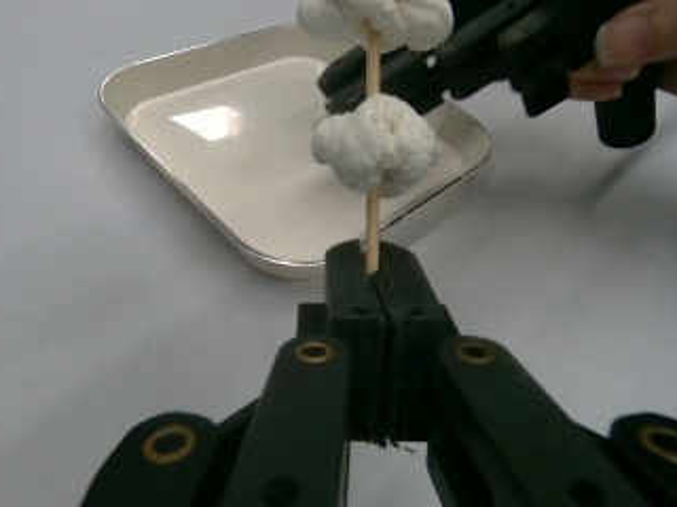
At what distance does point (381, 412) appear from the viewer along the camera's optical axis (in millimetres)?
83

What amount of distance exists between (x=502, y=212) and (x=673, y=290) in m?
0.08

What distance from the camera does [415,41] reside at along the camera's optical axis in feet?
0.38

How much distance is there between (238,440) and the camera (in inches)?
2.52

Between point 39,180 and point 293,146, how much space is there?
113mm

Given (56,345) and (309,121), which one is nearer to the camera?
(56,345)

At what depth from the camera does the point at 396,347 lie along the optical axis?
0.08 meters

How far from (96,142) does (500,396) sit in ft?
0.69

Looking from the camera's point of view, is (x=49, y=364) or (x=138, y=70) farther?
(x=138, y=70)

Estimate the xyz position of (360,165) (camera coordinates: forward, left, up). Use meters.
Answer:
(0.091, -0.004, 0.017)

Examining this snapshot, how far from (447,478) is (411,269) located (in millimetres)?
42

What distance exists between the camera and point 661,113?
0.33 meters

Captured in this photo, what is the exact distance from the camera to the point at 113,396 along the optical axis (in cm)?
13.8

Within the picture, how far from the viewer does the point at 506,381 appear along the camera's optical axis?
0.07 m

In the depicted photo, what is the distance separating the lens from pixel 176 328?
156mm

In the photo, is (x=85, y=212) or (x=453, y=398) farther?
(x=85, y=212)

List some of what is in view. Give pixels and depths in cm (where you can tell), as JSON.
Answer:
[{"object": "thin wooden skewer", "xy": [373, 224]}, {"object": "cream tray", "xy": [189, 72], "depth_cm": 24.0}]

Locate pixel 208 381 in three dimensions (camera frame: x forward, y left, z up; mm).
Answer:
(146, 42, -41)
